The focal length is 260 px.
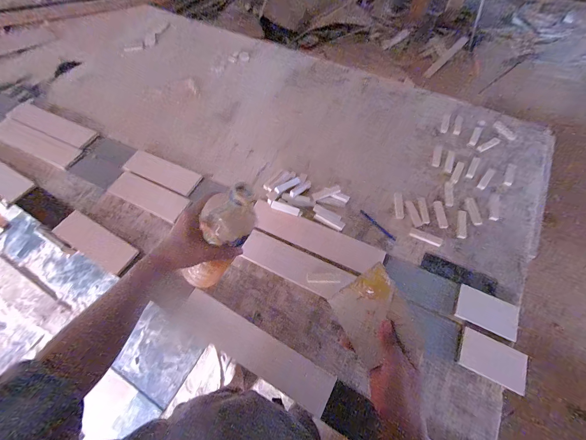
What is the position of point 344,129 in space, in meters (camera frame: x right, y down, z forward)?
(0.201, -0.355, 1.025)

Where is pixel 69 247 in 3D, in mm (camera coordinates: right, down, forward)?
(-770, 94, 899)

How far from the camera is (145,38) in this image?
1313 millimetres

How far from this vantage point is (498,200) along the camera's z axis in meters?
0.818

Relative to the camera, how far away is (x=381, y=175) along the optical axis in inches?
35.06

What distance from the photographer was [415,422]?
21.36 inches

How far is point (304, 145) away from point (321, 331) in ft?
2.112

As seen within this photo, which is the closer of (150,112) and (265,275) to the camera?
(265,275)

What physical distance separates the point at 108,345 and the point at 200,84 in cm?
108.4

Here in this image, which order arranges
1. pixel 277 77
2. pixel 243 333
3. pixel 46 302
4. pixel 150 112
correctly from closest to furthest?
1. pixel 150 112
2. pixel 277 77
3. pixel 243 333
4. pixel 46 302

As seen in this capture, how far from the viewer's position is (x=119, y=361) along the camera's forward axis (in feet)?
4.222

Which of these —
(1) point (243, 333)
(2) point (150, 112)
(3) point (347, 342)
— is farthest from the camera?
(1) point (243, 333)

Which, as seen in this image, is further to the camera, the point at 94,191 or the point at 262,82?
the point at 262,82

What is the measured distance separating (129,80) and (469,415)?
1.578m

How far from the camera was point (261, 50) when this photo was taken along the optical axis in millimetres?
1255

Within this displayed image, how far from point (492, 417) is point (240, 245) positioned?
2.133ft

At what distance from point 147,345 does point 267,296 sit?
1026 mm

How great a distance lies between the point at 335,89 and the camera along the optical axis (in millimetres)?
1131

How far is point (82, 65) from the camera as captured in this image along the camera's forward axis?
1.322m

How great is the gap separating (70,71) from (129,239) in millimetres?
1102

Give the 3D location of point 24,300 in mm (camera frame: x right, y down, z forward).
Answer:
(-1517, 452, 1473)

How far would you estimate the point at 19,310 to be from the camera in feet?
4.783

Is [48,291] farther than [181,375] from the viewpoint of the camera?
Yes
